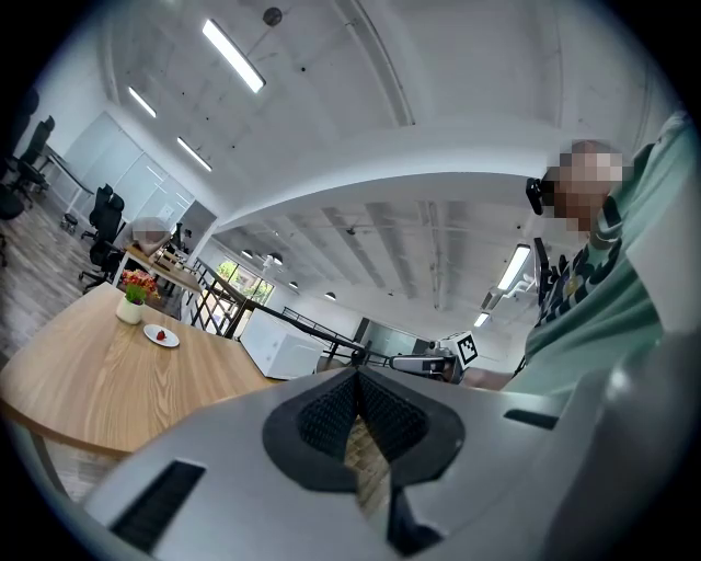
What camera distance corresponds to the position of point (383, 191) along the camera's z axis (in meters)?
1.13

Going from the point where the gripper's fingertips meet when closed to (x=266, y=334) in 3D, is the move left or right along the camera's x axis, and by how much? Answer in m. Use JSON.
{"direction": "left", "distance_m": 0.474}

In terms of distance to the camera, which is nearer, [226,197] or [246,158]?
[246,158]

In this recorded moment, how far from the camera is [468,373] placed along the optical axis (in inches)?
12.25

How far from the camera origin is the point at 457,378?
276 mm

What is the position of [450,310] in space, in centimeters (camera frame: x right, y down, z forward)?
(354.3, 98.3, 552.9)

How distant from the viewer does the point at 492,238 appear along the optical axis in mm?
2320

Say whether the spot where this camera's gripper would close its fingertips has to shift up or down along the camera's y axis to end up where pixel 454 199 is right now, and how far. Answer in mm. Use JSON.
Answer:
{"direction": "up", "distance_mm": 604}

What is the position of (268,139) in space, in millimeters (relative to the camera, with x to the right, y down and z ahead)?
(-1751, -2974, 2537)

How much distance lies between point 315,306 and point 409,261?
14.998 ft

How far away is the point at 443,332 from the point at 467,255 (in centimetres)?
369.8

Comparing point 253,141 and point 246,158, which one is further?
point 246,158

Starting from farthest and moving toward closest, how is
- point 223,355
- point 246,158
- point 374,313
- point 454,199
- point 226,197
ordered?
point 374,313
point 226,197
point 246,158
point 454,199
point 223,355

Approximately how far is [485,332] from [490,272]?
3.10m

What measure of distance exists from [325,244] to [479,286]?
503.3 centimetres

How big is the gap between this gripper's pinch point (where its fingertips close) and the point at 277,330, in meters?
0.79

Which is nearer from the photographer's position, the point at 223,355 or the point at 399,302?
the point at 223,355

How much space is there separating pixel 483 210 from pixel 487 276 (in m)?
1.77

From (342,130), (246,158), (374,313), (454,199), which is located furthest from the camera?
(374,313)

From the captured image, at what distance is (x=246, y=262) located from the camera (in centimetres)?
645.4

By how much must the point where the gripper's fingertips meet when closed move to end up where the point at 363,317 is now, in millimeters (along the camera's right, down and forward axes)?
(368, 1331, 6641)

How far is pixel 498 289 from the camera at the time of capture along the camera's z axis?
7.897 ft

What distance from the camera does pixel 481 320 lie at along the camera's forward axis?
3.82 metres

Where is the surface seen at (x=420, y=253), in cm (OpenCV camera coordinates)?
(165.4, -75.9, 394.6)

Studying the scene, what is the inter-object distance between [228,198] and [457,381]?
6453 millimetres

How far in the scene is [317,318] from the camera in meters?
6.98

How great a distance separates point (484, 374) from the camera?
30.2cm
